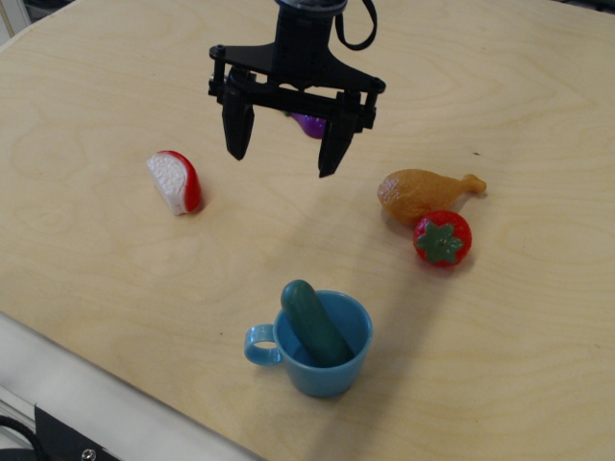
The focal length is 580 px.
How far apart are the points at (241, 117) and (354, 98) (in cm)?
6.8
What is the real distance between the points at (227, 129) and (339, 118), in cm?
7.1
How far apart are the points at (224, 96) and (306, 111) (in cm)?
5.0
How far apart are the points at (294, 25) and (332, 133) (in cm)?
6.9
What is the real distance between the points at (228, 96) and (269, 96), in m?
0.03
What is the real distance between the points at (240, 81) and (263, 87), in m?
0.01
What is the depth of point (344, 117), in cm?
34.2
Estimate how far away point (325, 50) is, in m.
0.32
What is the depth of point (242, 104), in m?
0.34
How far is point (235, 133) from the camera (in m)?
0.36
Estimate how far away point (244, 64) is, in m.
0.33
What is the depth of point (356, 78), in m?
0.34
